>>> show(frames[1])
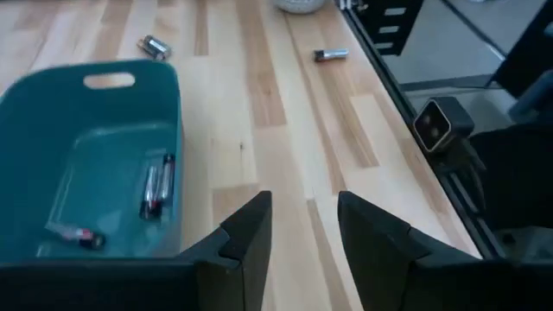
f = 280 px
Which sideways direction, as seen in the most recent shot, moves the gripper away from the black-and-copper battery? right
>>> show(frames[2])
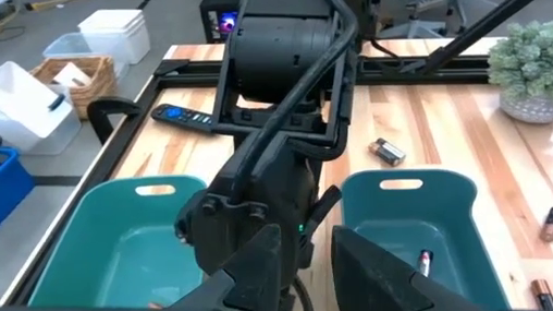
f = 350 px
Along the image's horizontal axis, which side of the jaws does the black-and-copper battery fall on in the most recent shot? right
